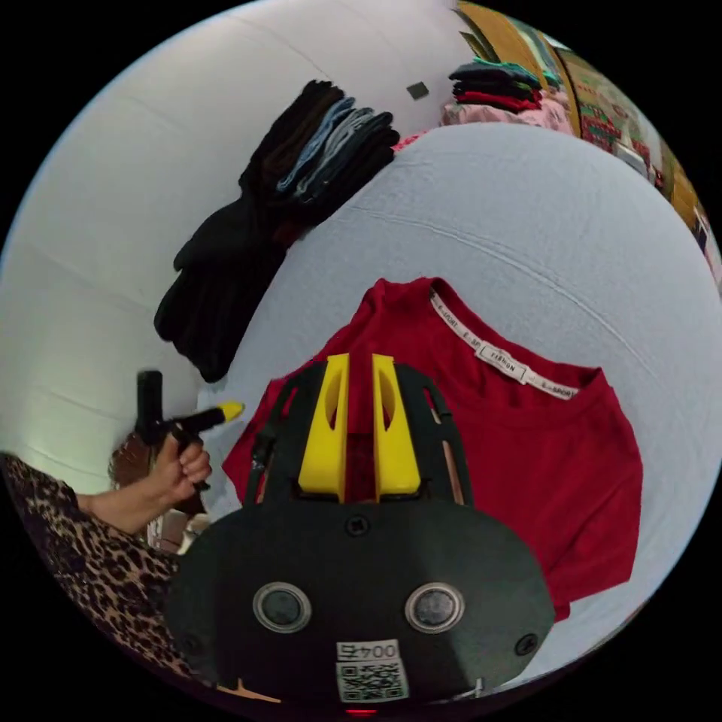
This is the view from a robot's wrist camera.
more remote of the spot at <472, 263> and the spot at <282, 224>: the spot at <282, 224>
deeper of the spot at <255, 241> and the spot at <462, 229>: the spot at <255, 241>
the spot at <365, 202> range from camera: 441 mm
foreground pick, the spot at <306, 204> vs the spot at <393, 262>: the spot at <393, 262>
